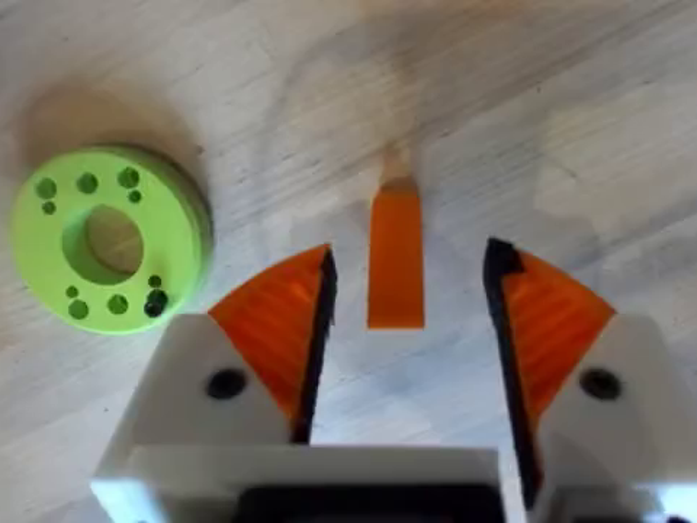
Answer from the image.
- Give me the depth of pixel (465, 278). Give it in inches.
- 10.4 in
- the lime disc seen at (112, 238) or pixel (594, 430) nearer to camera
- pixel (594, 430)
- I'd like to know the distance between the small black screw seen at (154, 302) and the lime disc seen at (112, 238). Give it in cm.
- 4.3 cm
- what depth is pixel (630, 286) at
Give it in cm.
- 25.5 cm
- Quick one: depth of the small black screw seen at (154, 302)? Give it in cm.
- 26.6 cm
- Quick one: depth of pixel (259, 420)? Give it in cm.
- 12.1 cm
